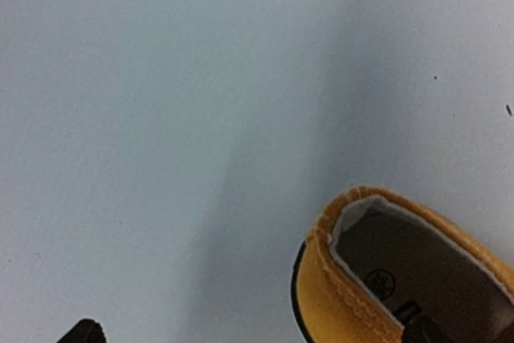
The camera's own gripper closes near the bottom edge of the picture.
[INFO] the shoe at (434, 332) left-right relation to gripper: right
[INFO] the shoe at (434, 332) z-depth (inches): 3
